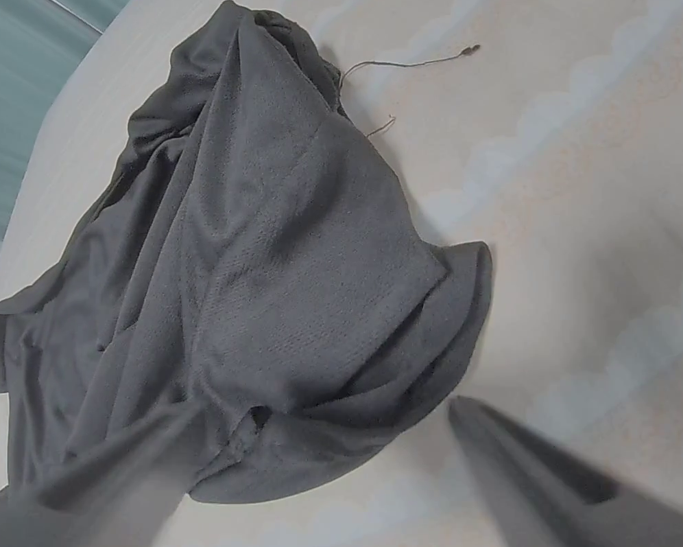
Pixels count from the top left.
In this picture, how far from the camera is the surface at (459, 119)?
approximately 13.2 centimeters
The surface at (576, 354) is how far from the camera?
approximately 9.5 centimeters
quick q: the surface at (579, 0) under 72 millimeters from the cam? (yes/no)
no
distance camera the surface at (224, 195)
approximately 14.1 centimeters
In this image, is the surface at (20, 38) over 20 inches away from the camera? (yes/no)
yes
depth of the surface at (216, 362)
approximately 13.5 centimeters
